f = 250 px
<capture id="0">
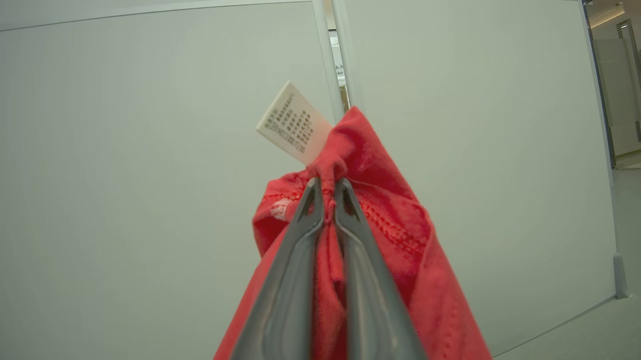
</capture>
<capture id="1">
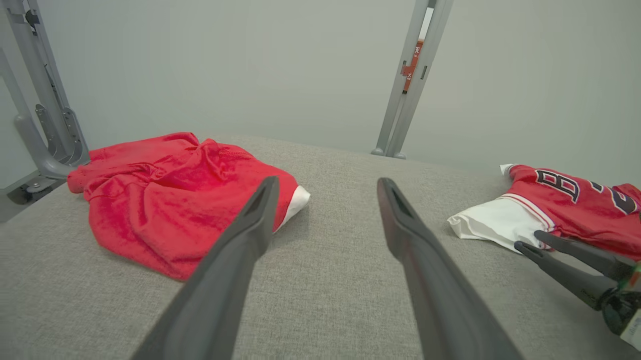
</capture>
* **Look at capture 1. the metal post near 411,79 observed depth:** 65.6 cm
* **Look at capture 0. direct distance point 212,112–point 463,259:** 78.3 cm
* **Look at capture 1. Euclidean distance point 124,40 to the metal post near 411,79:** 77.8 cm
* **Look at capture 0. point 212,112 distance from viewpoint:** 59.3 cm
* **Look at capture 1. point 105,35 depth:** 62.6 cm
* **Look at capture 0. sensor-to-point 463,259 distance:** 68.7 cm
